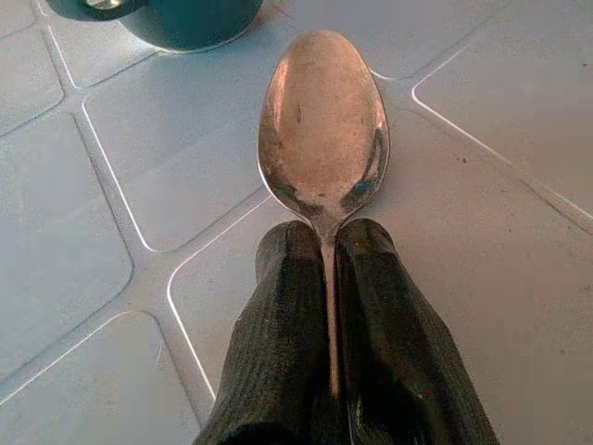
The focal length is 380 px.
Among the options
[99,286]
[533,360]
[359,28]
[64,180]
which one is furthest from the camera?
[359,28]

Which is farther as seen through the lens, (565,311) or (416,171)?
(416,171)

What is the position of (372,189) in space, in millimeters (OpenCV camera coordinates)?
(24, -9, 116)

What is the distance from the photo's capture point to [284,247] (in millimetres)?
83

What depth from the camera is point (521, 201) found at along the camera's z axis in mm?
115

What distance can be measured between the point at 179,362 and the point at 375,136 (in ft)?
0.286

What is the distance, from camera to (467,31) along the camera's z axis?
15.8 centimetres

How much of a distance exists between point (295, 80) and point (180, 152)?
0.051 metres

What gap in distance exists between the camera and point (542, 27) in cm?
15.5

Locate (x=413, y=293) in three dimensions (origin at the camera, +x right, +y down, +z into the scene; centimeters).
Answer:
(2.1, 1.4, 6.8)

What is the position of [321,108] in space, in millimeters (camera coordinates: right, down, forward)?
(8, -35, 121)

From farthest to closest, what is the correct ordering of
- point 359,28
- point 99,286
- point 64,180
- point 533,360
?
point 359,28 > point 64,180 > point 99,286 > point 533,360

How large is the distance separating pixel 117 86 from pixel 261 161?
0.095 m

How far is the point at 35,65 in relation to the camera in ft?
0.607

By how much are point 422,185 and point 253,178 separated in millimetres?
55

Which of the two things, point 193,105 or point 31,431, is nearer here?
point 31,431

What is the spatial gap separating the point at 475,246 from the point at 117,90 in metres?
0.158

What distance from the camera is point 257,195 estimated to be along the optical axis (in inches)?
4.83

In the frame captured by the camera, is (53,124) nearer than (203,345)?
No

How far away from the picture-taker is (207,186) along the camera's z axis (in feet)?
0.423

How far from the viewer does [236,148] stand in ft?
0.447

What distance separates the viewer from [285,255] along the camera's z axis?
0.077m
